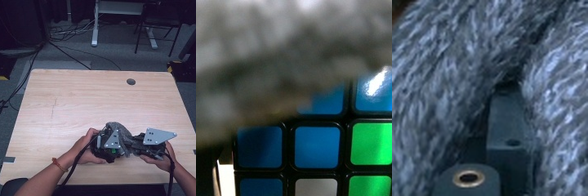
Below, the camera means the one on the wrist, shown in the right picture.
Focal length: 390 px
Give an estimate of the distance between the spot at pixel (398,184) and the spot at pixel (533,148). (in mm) 31 millimetres
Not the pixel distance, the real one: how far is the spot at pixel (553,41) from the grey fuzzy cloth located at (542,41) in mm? 3 millimetres
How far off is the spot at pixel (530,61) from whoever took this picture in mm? 93 millimetres
